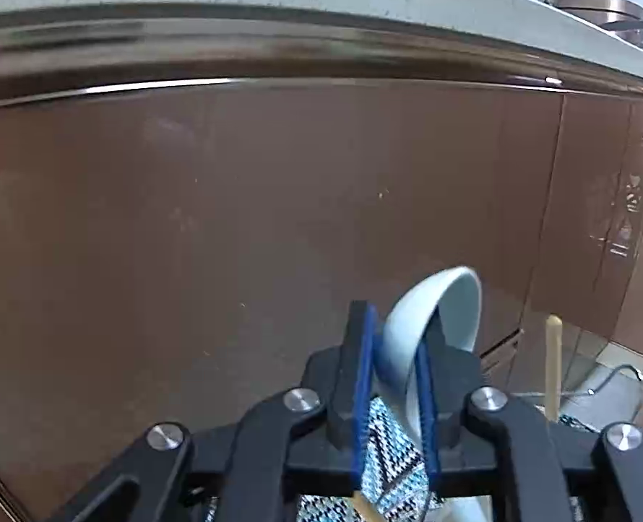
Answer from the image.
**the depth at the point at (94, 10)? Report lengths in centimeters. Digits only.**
15.0

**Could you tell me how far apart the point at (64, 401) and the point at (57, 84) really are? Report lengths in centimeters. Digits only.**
16.5

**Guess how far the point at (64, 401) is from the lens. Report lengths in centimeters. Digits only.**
21.3

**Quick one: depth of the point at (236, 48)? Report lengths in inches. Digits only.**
7.8

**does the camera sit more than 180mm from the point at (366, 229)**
yes

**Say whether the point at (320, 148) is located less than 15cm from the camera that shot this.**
no

